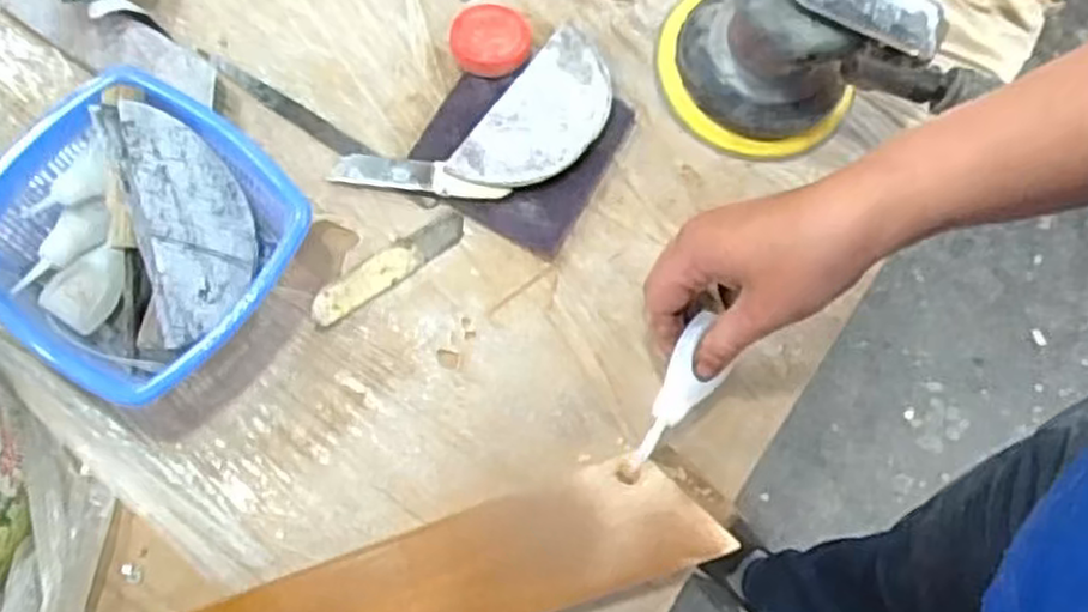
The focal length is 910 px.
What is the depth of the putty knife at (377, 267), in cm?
51.4
